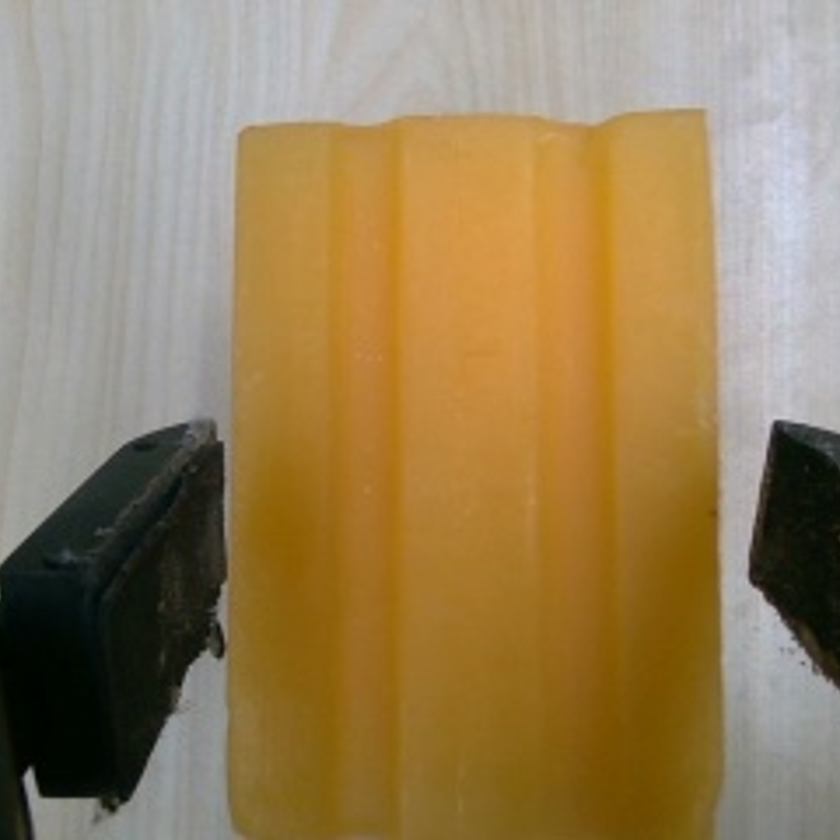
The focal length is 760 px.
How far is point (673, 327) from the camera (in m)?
0.108
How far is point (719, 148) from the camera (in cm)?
19.5
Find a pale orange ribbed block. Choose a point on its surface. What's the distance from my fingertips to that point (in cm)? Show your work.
Where the fingertips would meet: at (488, 470), depth: about 11.4 cm
Pale orange ribbed block: at (477, 677), depth: about 10.5 cm
Ahead = object depth - fingertip depth = 10.5 - 11.4 = -0.9 cm
Right of the fingertips: about -0.2 cm
Down from the fingertips: about 2.8 cm
Straight-line distance = sqrt(ahead^2 + right^2 + down^2) = sqrt((-0.9)^2 + (-0.2)^2 + 2.8^2) = 2.9 cm
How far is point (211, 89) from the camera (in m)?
0.208
